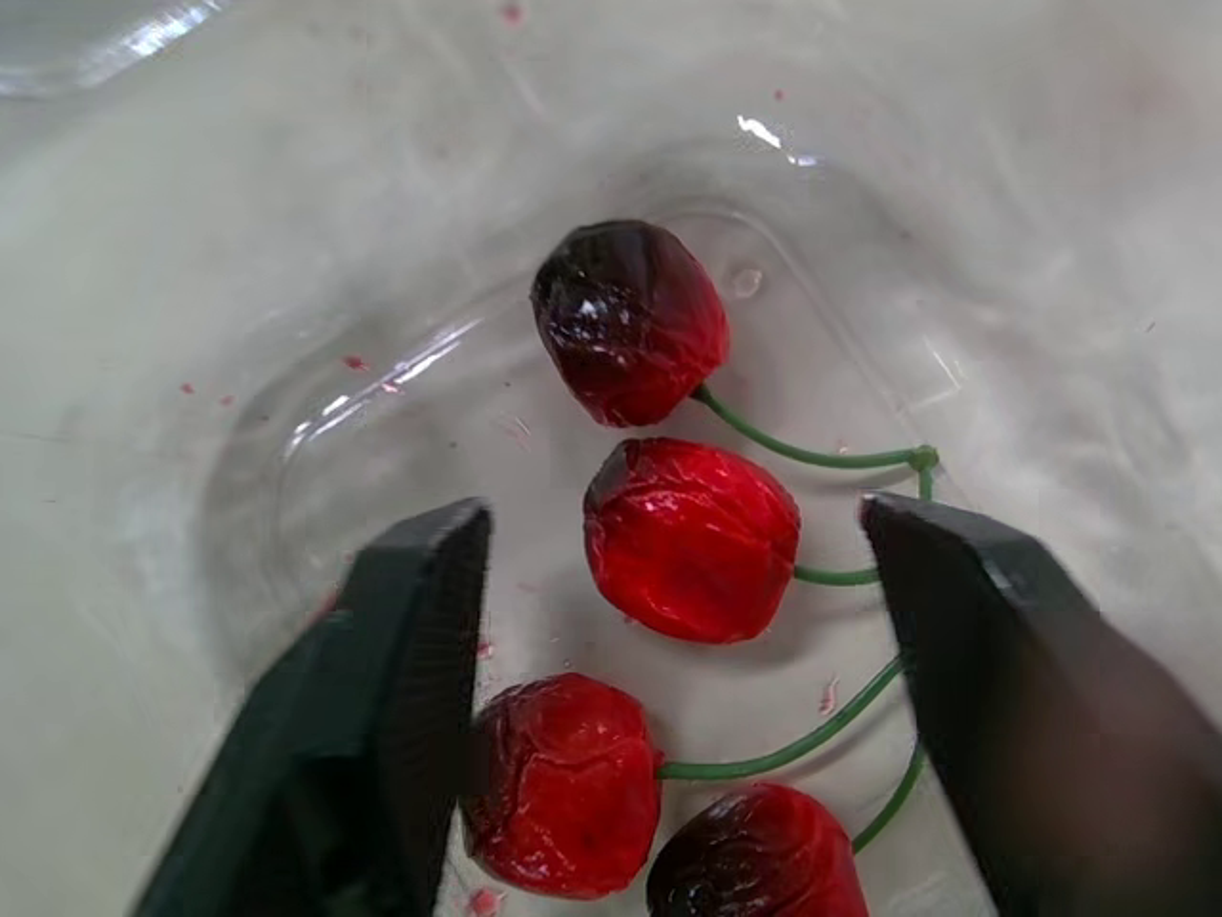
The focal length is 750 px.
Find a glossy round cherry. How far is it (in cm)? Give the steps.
Position in the image: (631, 316)
Edges: (561, 243), (691, 391)
Size in pixels = √((691 - 561)² + (391 - 243)²) = 197 px
Real size ≈ 3.0 cm
Distance = focal length × real size / size in pixels = 750 × 3.0 / 197 = 11.4 cm
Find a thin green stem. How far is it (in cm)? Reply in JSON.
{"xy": [919, 457], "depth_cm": 12.3}
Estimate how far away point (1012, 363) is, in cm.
12.1
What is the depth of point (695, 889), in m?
0.10
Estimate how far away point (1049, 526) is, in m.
0.12
